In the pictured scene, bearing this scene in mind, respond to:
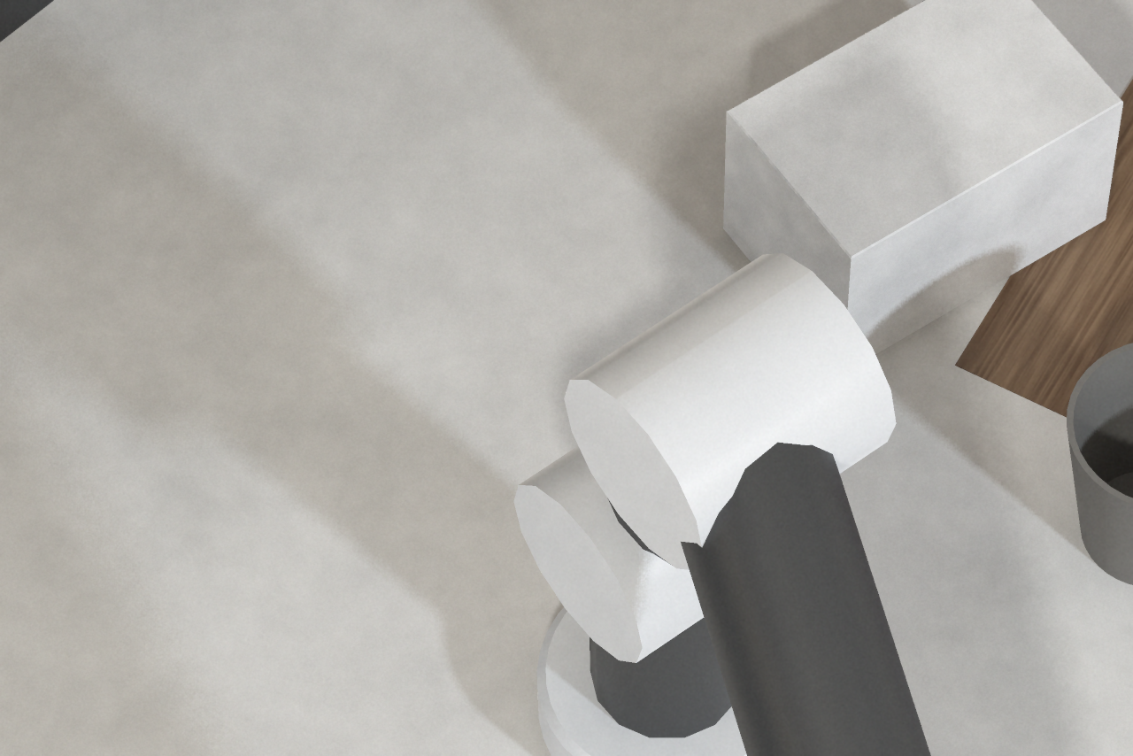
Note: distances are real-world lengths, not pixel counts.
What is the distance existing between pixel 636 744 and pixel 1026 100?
355 millimetres

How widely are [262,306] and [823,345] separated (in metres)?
0.489

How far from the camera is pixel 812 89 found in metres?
2.149

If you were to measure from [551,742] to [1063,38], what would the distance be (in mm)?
410

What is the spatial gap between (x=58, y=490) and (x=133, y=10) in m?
0.276

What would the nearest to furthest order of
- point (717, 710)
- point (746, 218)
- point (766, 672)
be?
point (766, 672) → point (717, 710) → point (746, 218)

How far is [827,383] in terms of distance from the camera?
5.852ft

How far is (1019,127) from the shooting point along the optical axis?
84.09 inches

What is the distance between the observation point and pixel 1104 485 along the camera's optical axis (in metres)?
2.044

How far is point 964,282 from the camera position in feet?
7.176

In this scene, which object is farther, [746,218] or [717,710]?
[746,218]

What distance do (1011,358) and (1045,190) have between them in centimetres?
8.2

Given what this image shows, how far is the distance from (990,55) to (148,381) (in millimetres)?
422

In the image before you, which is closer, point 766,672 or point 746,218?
point 766,672

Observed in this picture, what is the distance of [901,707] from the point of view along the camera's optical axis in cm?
175.7

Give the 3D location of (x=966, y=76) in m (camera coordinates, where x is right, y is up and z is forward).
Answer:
(0.185, 0.139, 2.152)

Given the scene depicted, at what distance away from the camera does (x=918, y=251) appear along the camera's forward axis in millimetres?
2135

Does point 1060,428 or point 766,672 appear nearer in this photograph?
point 766,672

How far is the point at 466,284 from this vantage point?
2214 mm

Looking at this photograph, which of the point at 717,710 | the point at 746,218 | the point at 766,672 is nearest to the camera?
the point at 766,672

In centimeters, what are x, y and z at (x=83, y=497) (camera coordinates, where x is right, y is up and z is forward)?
(-22.4, -5.6, 215.5)

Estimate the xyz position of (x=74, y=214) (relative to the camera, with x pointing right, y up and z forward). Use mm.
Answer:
(-237, 79, 2239)

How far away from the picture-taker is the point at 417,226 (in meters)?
2.232
